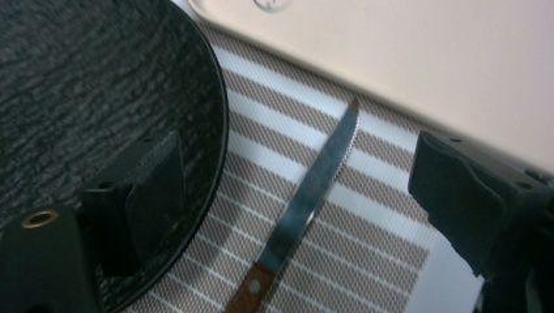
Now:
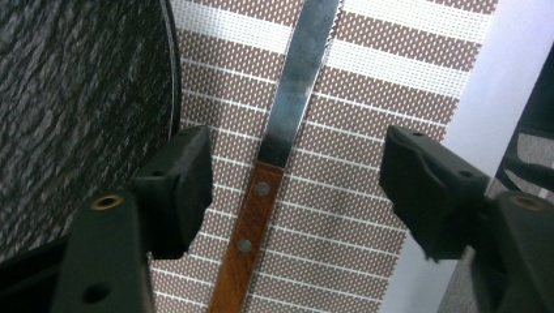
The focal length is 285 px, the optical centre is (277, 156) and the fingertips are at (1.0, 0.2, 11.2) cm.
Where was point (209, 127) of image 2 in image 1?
[226, 224]
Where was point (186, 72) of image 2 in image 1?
[223, 180]
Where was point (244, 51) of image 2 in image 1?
[270, 176]
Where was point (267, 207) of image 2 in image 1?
[254, 305]
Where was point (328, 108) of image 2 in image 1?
[322, 233]
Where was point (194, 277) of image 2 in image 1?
out of view
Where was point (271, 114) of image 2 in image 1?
[276, 225]
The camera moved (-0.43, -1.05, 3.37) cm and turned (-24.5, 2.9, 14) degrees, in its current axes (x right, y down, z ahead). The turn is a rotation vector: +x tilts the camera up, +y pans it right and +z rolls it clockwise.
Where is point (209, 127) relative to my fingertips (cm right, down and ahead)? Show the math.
Match in image 1: (226, 224)
Lens distortion: small, but the point shifts too little to triangulate reliably
Depth ≈ 12.7 cm
Right of the camera = (x - centre x) · depth / focal length = (209 - 277) · 12.7 / 285 = -3.0 cm
Down from the camera = (y - centre y) · depth / focal length = (127 - 156) · 12.7 / 285 = -1.3 cm
Offset = (right, down, depth) - fingertips = (-3.0, -1.3, 12.7) - (1.0, 0.2, 11.2) = (-4.0, -1.5, 1.5) cm
Would closing now pinch that exact spot? no
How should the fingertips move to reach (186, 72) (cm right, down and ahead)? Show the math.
Match in image 1: (223, 180)
Lens distortion: small, but the point shifts too little to triangulate reliably
Depth ≈ 12.3 cm
Right of the camera = (x - centre x) · depth / focal length = (186 - 277) · 12.3 / 285 = -3.9 cm
Down from the camera = (y - centre y) · depth / focal length = (72 - 156) · 12.3 / 285 = -3.6 cm
Offset = (right, down, depth) - fingertips = (-3.9, -3.6, 12.3) - (1.0, 0.2, 11.2) = (-4.9, -3.8, 1.1) cm
Would closing now pinch that exact spot? no
